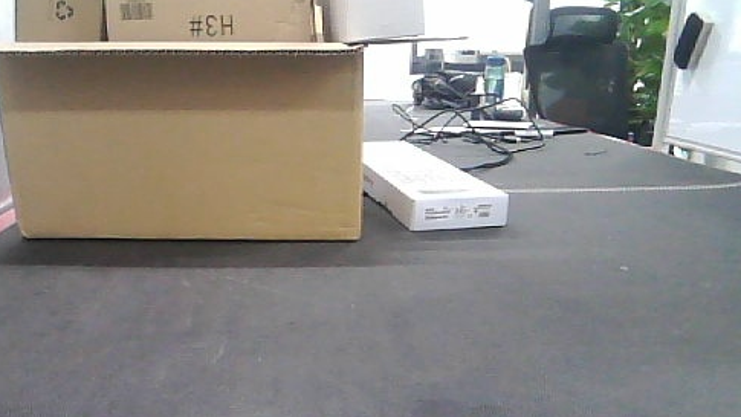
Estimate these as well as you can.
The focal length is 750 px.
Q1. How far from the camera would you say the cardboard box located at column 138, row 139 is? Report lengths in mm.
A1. About 943 mm.

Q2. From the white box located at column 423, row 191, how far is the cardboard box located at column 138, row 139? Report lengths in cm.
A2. The distance is about 40.4 cm.

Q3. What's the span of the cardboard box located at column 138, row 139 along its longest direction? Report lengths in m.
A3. Roughly 0.444 m.

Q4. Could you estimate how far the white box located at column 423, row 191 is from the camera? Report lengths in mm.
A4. About 1081 mm.

